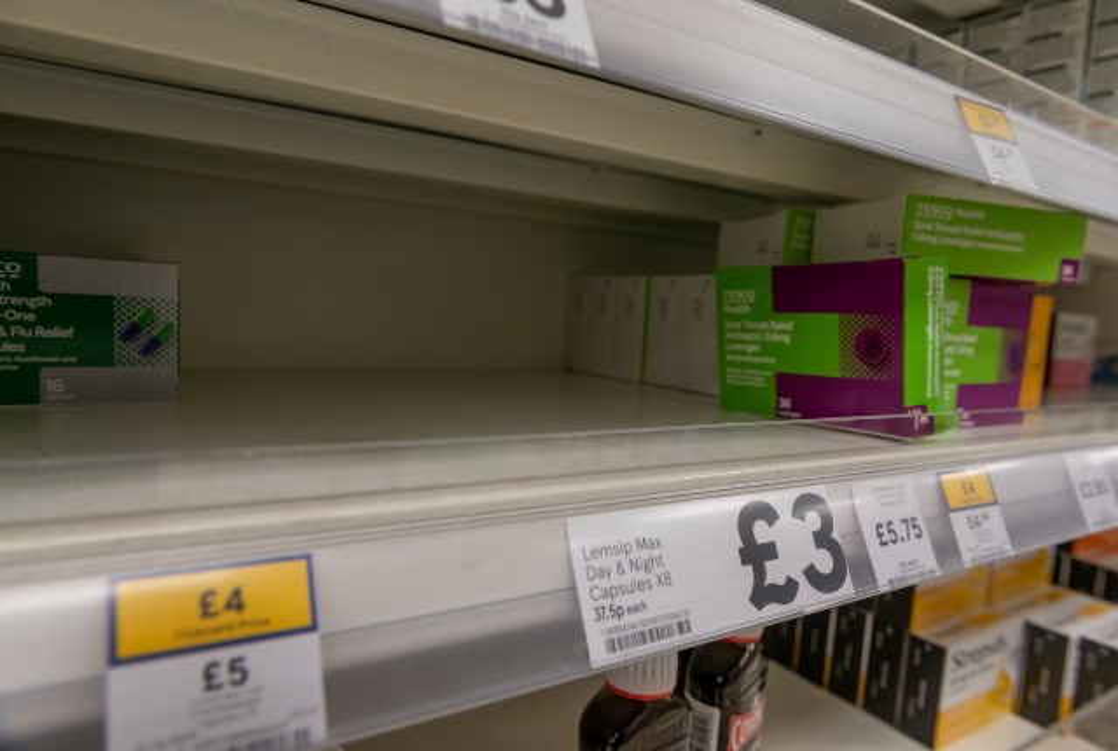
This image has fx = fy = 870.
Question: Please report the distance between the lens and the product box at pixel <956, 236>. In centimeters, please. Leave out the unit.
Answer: 47

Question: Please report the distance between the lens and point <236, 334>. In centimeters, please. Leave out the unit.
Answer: 55

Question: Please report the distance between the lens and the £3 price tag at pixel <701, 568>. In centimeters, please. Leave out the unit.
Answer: 30

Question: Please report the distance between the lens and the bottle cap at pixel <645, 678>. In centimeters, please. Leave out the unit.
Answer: 37

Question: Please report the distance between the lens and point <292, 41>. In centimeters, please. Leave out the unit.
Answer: 31

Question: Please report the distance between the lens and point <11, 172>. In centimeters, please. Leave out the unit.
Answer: 48

